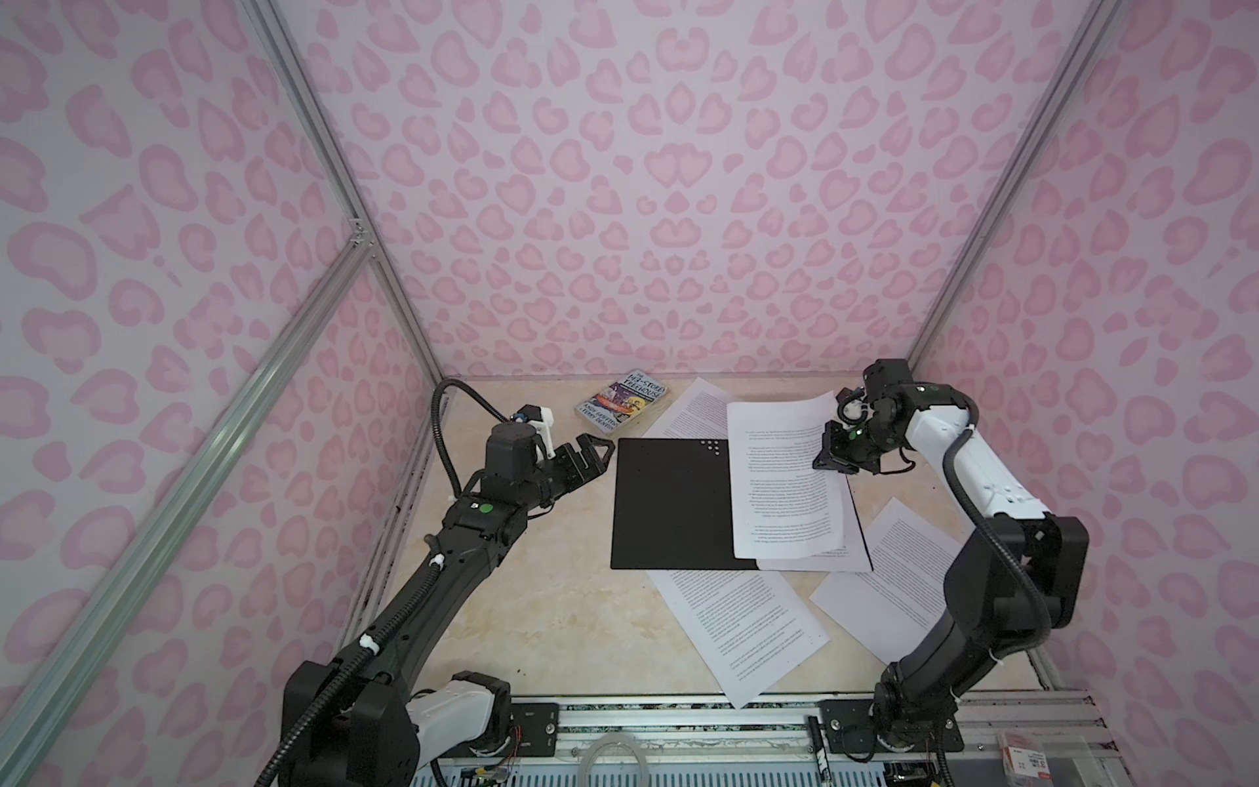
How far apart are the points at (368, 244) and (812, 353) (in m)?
1.00
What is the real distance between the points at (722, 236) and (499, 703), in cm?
89.3
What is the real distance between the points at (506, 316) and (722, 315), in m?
0.50
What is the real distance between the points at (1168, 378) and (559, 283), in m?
1.01
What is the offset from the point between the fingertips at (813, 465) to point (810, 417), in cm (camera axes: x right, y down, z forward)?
1.4, -8.6, 5.5
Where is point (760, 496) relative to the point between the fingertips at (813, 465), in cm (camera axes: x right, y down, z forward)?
-9.5, 5.7, 0.1
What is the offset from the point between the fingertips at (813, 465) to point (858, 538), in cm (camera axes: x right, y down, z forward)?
11.3, 15.0, 7.5
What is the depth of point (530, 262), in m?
1.02
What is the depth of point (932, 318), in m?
1.12
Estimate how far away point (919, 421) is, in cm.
61.1
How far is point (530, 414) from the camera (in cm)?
74.7
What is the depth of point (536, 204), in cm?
94.0
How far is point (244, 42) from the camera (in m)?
0.69
